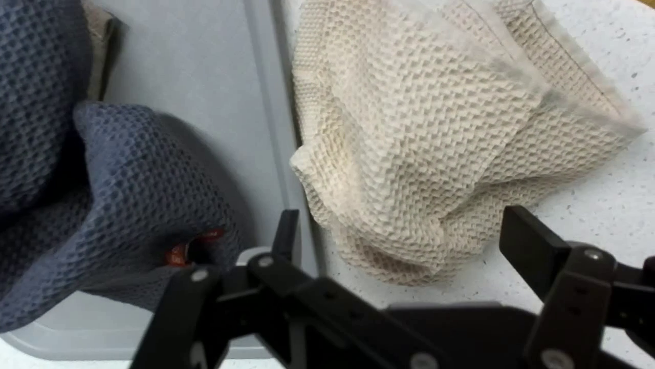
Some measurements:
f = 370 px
(1) If you stretched a string from the grey tray at 204,77 straight to the spot at pixel 125,209, how long would it be?
Solution: Straight line: 4.2 inches.
(2) Estimate how far from the lens the grey tray at 204,77 is.
Solution: I'd say 9.6 inches.
(3) how far the spot at pixel 60,148 from the spot at pixel 295,323
Solution: Just about 7.4 inches.
(4) From this vantage point, how far off is the spot at pixel 74,20?
Solution: Looks like 8.1 inches.
(5) Estimate how far from the lens the spot at pixel 125,209 is.
Solution: I'd say 7.0 inches.
(6) For this photo, is the spot at pixel 564,348 or the spot at pixel 525,114 closer to the camera?
Solution: The spot at pixel 564,348 is the nearer one.
(7) How far is the spot at pixel 288,284 from where the picture was taken?
Solution: Looks like 3.9 inches.
